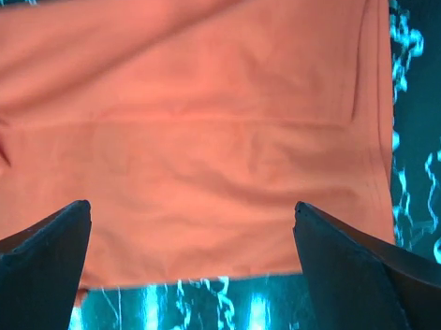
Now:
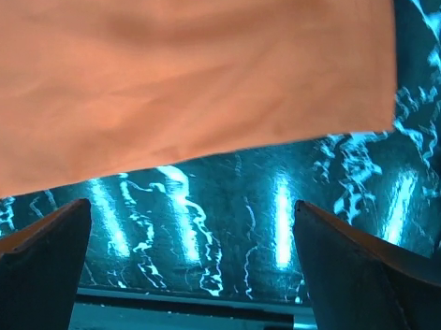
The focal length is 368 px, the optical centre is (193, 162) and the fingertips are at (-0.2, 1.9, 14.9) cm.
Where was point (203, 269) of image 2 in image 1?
out of view
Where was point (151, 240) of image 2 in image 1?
[185, 326]
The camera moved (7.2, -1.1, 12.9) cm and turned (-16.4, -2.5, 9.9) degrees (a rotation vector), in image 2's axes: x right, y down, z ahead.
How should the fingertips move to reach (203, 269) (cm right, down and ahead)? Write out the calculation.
Match in image 1: out of view, so can't triangulate
Depth ≈ 36.1 cm
Right of the camera = (x - centre x) * depth / focal length = (203 - 193) * 36.1 / 368 = 1.0 cm
Down from the camera = (y - centre y) * depth / focal length = (269 - 162) * 36.1 / 368 = 10.5 cm
Offset = (right, down, depth) - fingertips = (1.0, 10.5, 36.1) - (-0.2, 1.9, 14.9) = (1.2, 8.6, 21.2) cm
Between the fingers? no
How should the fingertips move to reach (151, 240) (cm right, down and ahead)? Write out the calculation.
Match in image 1: (185, 326)
Lens distortion: small
With the camera's turn undone = (185, 326) rotated by (16.4, 2.5, -9.9) degrees = (219, 210)
Parallax in x = 219 - 151 = 68 px
Pixels from centre = 219 - 193 = 26 px
Depth = (focal length * move right - pixels from centre * move ahead) / parallax = (368 * 7.2 - 26 * 12.9) / 68 = (2649.6 - 335.4) / 68 = 2314.2 / 68 = 34.0 cm
Right of the camera = (x - centre x) * depth / focal length = (151 - 193) * 34.0 / 368 = -3.9 cm
Down from the camera = (y - centre y) * depth / focal length = (240 - 162) * 34.0 / 368 = 7.2 cm
Offset = (right, down, depth) - fingertips = (-3.9, 7.2, 34.0) - (-0.2, 1.9, 14.9) = (-3.7, 5.3, 19.1) cm
Between the fingers? no
